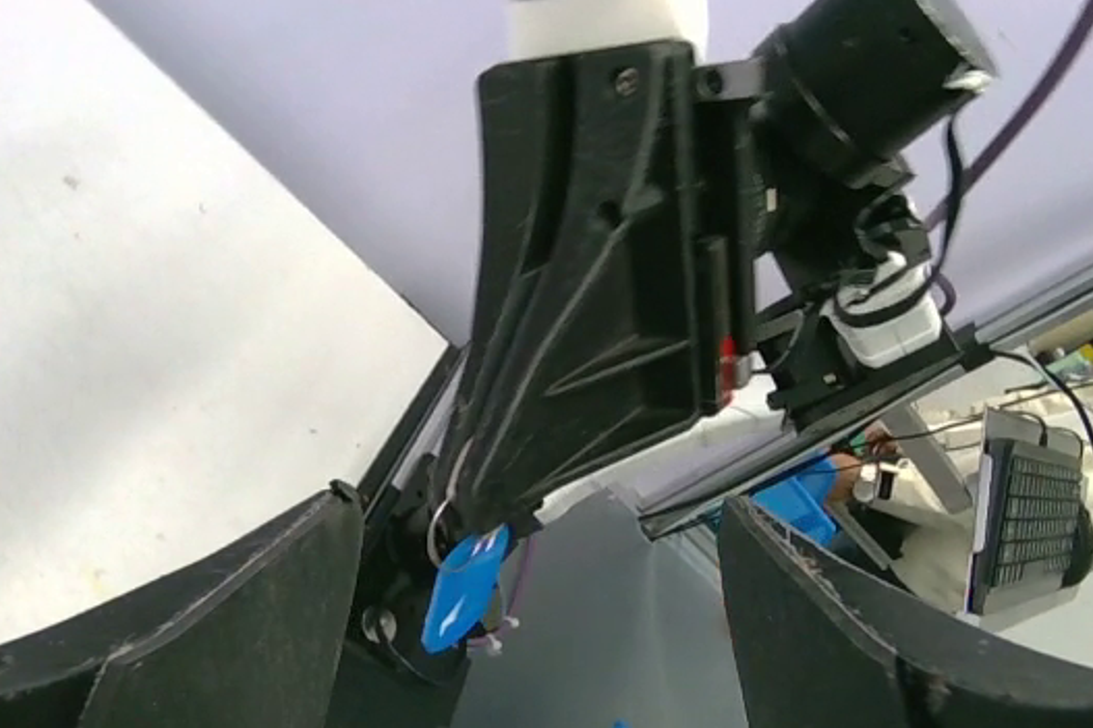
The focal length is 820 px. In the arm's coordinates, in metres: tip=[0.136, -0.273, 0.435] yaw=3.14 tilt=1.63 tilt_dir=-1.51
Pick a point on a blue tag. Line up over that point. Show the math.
Blue tag: at (467, 573)
Spot straight below the gripper: below the picture
Gap right in the picture ≈ 0.026 m
Gap up in the picture ≈ 0.024 m
Picture right, in the arm's axes = (cos(yaw), sin(yaw)) = (cos(3.14), sin(3.14)) = (-1.000, 0.002)
Picture up, in the arm's axes = (-sin(yaw), cos(yaw)) = (-0.002, -1.000)
Move = gap right × picture right + gap up × picture up = 0.026 × (-1.000, 0.002) + 0.024 × (-0.002, -1.000) = (-0.026, -0.024) m
Goal = tip + move = (0.136, -0.273) + (-0.026, -0.024) = (0.110, -0.297) m
Distance to move = √((-0.026)² + (-0.024)²) = 0.035 m
Already lined up (within 0.02 m)? 0.035 ≥ 0.02, so no
